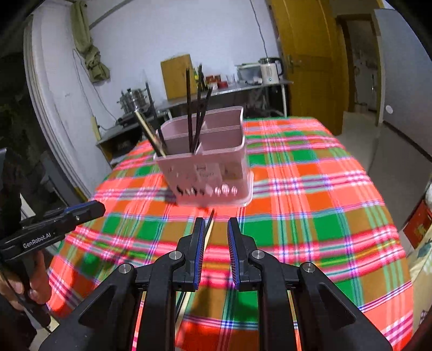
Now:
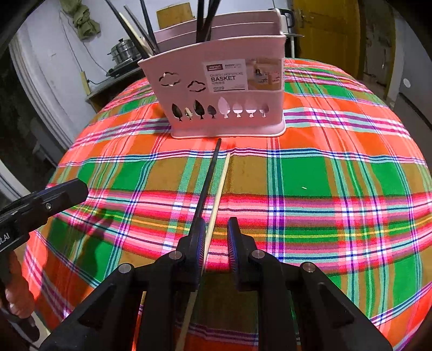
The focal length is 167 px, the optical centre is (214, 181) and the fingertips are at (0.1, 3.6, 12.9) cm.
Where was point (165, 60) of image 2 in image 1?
[171, 161]
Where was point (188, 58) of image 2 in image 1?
[185, 162]
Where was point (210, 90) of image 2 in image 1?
[200, 180]
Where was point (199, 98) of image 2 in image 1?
[193, 184]
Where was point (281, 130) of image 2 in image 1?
[248, 201]
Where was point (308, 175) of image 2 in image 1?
[260, 233]
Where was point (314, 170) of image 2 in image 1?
[264, 229]
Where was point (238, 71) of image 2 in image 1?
[215, 170]
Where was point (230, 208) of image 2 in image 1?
[211, 252]
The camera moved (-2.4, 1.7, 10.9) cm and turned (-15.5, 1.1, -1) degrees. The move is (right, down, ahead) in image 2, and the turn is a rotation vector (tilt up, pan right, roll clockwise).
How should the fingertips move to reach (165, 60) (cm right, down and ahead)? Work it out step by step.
Same point in image 1: (171, 161)
Lens distortion: too large to triangulate
Depth ≈ 12.1 cm
Right of the camera ≈ -4.7 cm
Down from the camera ≈ -11.4 cm
Offset = (right, down, depth) - fingertips = (-4.7, -11.4, 12.1) - (0.1, 3.6, 12.9) = (-4.8, -15.0, -0.8) cm
If I closed now, would that point be between the fingertips? no
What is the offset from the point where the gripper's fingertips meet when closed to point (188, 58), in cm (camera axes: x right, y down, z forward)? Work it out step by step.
Same point in image 1: (185, 162)
Lens distortion: too large to triangulate
Depth ≈ 11.8 cm
Right of the camera ≈ -2.4 cm
Down from the camera ≈ -10.9 cm
Offset = (right, down, depth) - fingertips = (-2.4, -10.9, 11.8) - (0.1, 3.6, 12.9) = (-2.5, -14.5, -1.1) cm
If I closed now, would that point be between the fingertips? no
